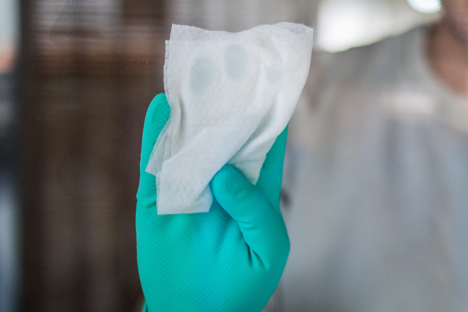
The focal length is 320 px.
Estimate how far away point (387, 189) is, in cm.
24.2
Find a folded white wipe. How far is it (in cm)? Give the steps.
Position in the image: (224, 107)
Opposite edges: (158, 213), (282, 22)
Apparent size = sqrt((282 - 158)^2 + (213 - 22)^2) = 228 px
Physical size: about 15.0 cm
Depth = focal length * physical size / apparent size = 320 * 15.0 / 228 = 21.1 cm
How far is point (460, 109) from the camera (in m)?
0.226
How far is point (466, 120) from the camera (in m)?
0.224
